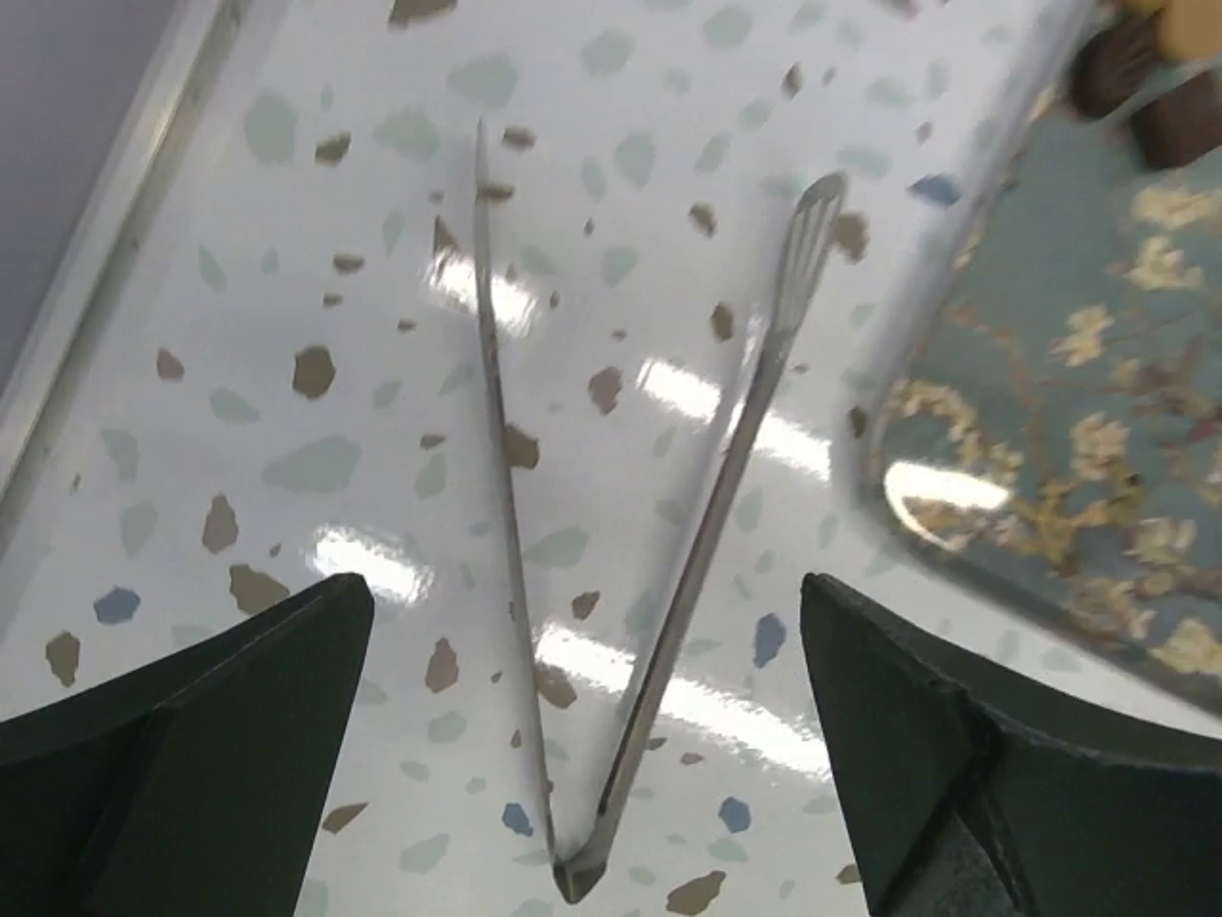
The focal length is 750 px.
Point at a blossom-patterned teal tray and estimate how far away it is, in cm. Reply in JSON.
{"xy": [1045, 457], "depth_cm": 29.2}
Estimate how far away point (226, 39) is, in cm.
25.0
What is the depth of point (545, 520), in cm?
27.7
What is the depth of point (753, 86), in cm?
27.0
